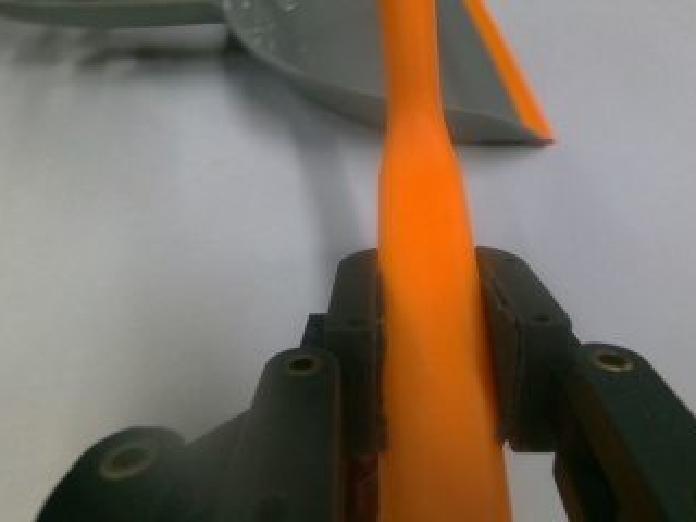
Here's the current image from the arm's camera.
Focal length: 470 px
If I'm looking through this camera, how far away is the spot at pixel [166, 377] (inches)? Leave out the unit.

6.3

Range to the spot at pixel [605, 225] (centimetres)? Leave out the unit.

19.3

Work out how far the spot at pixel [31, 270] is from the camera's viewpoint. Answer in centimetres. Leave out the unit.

18.5

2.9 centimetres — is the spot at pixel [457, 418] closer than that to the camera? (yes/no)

no

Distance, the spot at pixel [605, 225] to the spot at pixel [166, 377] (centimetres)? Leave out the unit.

18.0

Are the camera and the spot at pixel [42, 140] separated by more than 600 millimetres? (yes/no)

no

